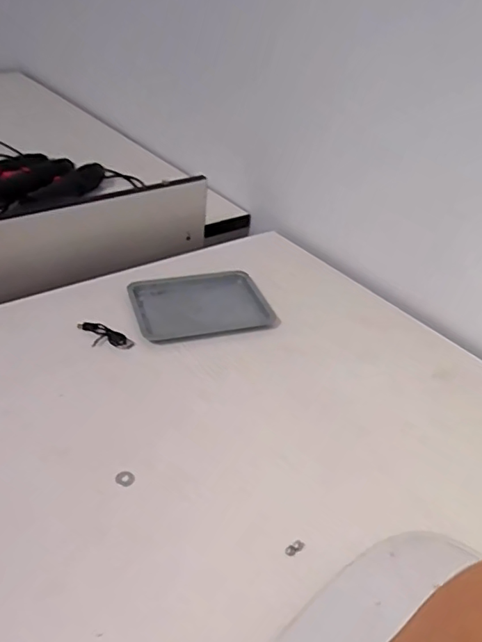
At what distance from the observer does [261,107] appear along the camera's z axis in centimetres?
115.8

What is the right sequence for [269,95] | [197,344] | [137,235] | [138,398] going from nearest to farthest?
[138,398] < [197,344] < [137,235] < [269,95]

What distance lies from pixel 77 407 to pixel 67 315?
0.456ft

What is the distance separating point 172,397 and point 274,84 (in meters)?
0.78

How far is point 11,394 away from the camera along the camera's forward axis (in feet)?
1.78

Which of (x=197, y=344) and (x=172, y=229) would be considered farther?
(x=172, y=229)

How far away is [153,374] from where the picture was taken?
575 mm

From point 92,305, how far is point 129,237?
167 mm

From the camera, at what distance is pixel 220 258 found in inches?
30.08

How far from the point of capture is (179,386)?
567mm

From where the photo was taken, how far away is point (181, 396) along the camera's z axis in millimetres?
559

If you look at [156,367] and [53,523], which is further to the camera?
[156,367]

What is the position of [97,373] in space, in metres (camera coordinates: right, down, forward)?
(-0.156, 0.057, 0.573)

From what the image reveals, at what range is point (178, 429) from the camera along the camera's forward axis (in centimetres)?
53.0

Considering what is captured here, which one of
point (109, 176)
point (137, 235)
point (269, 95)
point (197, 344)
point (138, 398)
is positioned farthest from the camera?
point (269, 95)

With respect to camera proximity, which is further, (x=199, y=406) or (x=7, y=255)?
(x=7, y=255)

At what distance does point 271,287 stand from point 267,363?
155 millimetres

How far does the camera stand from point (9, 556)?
410 mm

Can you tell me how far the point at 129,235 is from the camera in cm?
77.8

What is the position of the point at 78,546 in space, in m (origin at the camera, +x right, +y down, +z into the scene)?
(-0.134, 0.186, 0.428)

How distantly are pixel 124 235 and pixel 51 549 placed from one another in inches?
18.44

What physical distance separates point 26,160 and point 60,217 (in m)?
0.30

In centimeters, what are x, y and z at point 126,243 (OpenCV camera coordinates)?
(-16.7, -11.3, 78.2)
